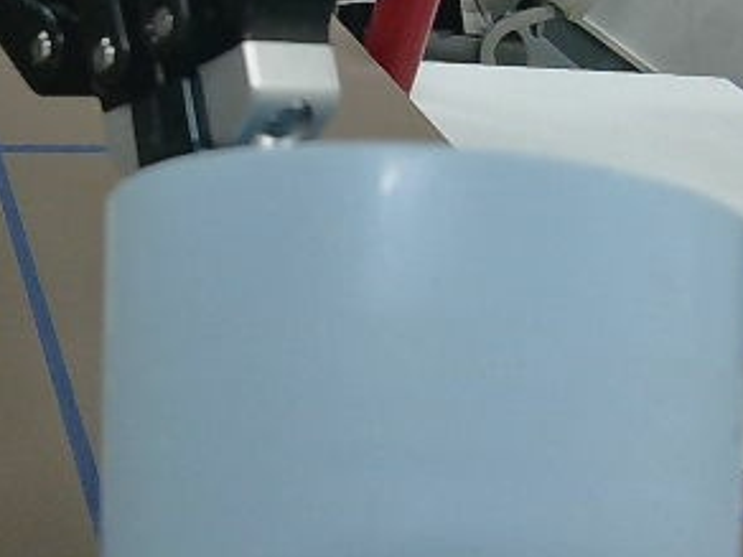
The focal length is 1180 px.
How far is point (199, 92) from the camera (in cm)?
17.5
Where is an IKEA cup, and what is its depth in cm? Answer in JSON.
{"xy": [431, 387], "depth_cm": 11.2}
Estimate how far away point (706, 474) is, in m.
0.121
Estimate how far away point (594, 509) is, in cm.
11.4
